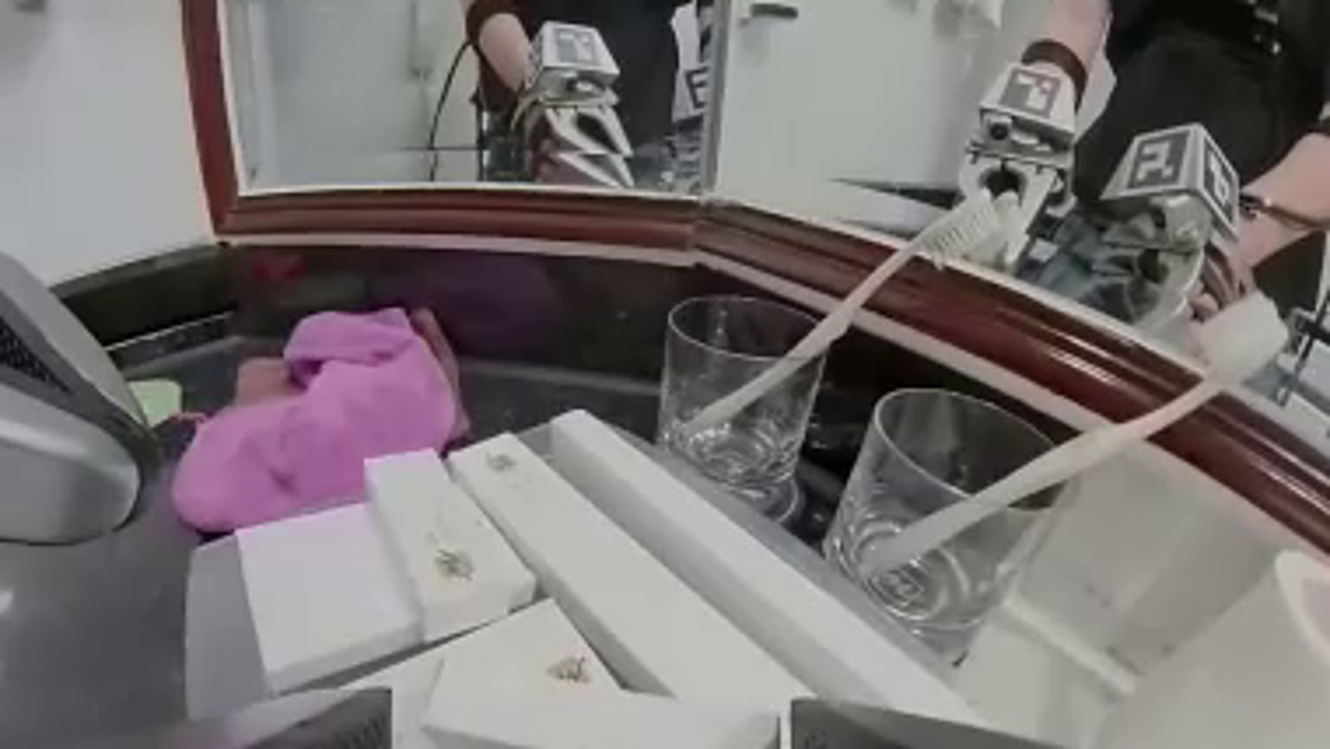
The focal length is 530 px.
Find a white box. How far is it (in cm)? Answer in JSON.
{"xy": [460, 568], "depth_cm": 14.4}
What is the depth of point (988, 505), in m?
0.163
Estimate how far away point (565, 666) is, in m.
0.135
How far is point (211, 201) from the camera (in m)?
0.356
